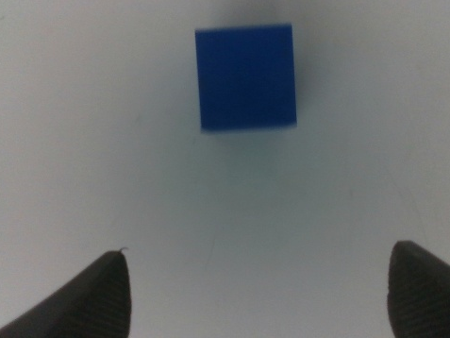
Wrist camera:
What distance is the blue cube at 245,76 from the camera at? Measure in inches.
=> About 8.5 inches
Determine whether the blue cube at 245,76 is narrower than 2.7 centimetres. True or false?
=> False
